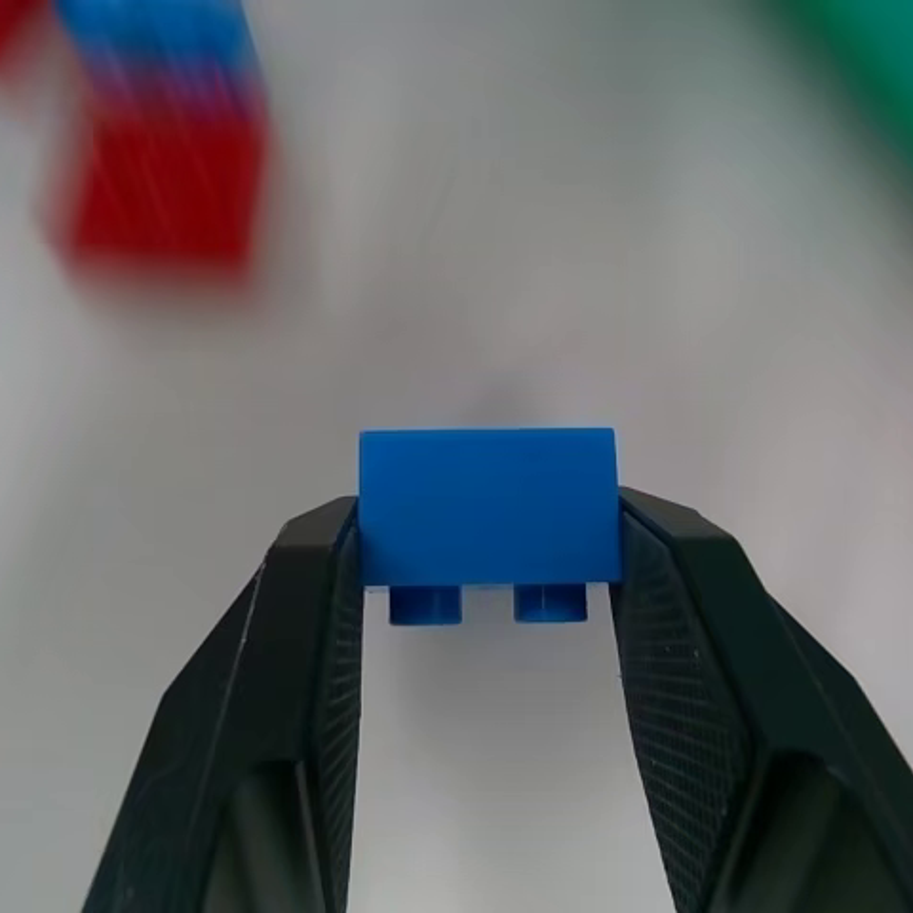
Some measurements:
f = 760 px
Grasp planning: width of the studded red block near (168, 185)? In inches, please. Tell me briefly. The width of the studded red block near (168, 185) is 1.2 inches.
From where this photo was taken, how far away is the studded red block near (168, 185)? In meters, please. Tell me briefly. From the lens, the studded red block near (168, 185) is about 0.124 meters away.
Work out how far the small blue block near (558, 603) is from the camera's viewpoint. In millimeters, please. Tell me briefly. The small blue block near (558, 603) is at a depth of 91 millimeters.
